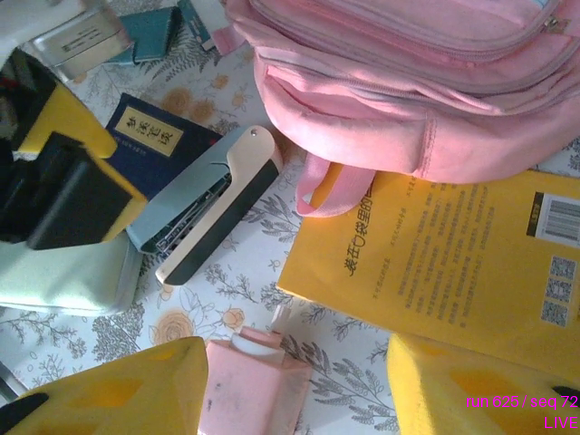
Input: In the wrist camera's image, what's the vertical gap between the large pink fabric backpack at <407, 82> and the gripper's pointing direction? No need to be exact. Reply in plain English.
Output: Move 55 millimeters up.
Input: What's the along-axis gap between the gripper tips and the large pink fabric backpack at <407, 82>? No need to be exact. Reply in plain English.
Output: Roughly 170 millimeters ahead of the tips.
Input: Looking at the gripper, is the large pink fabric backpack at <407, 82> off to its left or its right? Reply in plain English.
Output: Right, no doubt.
